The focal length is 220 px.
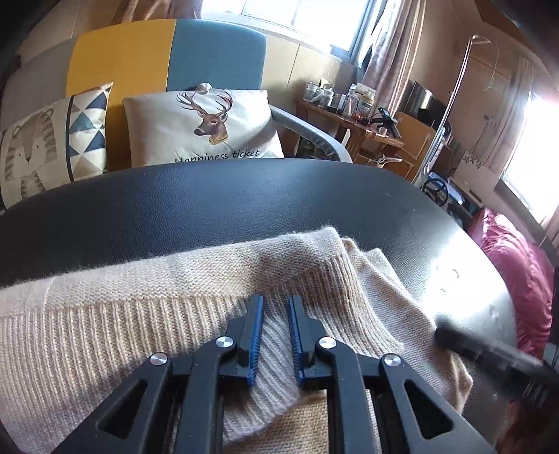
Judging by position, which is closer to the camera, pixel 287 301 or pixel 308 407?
pixel 308 407

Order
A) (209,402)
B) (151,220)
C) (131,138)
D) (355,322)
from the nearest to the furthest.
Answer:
(209,402) → (355,322) → (151,220) → (131,138)

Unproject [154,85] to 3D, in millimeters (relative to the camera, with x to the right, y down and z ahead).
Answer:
(-395, -518, 473)

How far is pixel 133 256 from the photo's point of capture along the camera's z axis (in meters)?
0.149

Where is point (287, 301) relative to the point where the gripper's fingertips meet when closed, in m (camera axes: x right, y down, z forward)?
(0.007, 0.000, -0.006)

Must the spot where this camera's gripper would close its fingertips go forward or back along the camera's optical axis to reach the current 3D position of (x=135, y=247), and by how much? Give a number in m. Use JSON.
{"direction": "forward", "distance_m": 0.025}

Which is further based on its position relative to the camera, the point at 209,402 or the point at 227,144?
the point at 227,144

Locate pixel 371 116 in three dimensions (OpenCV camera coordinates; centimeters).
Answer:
(57.7, -76.7, 103.3)

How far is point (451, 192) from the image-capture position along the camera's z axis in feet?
3.712

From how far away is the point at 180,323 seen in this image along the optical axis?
0.309ft

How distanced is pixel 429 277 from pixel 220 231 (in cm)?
26.1

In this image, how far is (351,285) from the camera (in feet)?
0.429

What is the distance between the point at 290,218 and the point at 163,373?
0.659 feet

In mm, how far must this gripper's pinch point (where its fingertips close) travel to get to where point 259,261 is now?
26

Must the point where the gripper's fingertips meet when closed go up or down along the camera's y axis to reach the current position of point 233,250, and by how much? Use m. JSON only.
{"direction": "up", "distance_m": 0.030}

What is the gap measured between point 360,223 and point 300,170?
13.6 centimetres

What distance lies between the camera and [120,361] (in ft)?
0.229

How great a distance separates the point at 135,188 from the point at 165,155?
35.3 cm

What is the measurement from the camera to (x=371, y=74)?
1.006 m

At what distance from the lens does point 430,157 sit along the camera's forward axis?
1179mm

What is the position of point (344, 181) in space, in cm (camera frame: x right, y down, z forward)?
(12.1, -10.9, 35.2)

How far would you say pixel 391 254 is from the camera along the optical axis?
9.41 inches

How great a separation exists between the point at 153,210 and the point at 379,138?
105.8 cm

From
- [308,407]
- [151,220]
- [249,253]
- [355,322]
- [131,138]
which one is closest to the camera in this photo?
[308,407]

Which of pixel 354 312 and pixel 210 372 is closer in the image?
pixel 210 372

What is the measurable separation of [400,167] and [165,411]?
2102 mm

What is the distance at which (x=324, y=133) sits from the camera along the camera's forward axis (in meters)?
0.593
